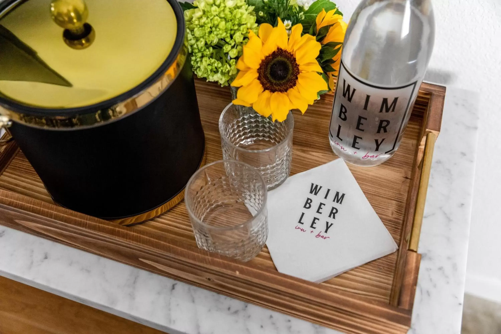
Operator: Give me the range from the camera to the white paper napkin.
1) 107.5 cm 2) 66.5 cm
Robot: 2
Operator: What's the z-distance of the drinking glass at x=228, y=209 from the camera?
1) 32.4 cm 2) 68.6 cm 3) 15.3 cm 4) 7.2 cm
Robot: 2
Operator: Is the sunflower at x=278, y=71 out past 42 cm from the camera?
1) Yes 2) No
Robot: 1
Operator: What's the z-distance of the gold accent on tray at x=422, y=191 from the camera?
1) 101.2 cm 2) 161.6 cm 3) 258.1 cm 4) 63.4 cm
Robot: 4
Operator: Which of pixel x=366, y=169 and pixel x=122, y=122 is the camera farther from?
1) pixel x=366, y=169 2) pixel x=122, y=122
Robot: 1
Operator: Please report the distance between the lens and pixel x=370, y=62.
1) 12.9 cm 2) 21.8 cm 3) 62.0 cm 4) 36.8 cm
Robot: 3
Operator: Tell me the distance between the sunflower at x=278, y=71 and the white paper napkin at x=324, y=225.
1) 16.9 cm 2) 32.8 cm
Robot: 1
Operator: distance from camera to pixel x=166, y=216?
1) 67.6 cm 2) 101.3 cm 3) 30.2 cm 4) 45.2 cm
Robot: 1
